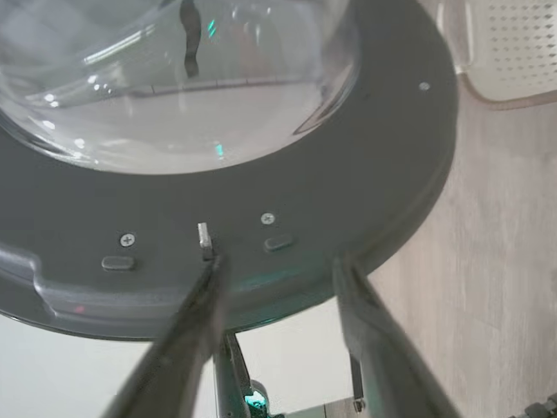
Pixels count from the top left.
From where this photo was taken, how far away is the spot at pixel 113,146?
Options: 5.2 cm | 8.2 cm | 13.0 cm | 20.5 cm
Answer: 20.5 cm
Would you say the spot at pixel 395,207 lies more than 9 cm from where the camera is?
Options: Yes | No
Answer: Yes
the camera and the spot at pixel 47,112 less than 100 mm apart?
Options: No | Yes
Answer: No
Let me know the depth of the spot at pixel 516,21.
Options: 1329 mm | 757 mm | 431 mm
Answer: 431 mm
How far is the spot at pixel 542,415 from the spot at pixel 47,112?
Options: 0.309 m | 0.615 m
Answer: 0.615 m
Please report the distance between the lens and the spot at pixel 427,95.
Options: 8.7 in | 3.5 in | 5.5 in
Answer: 8.7 in
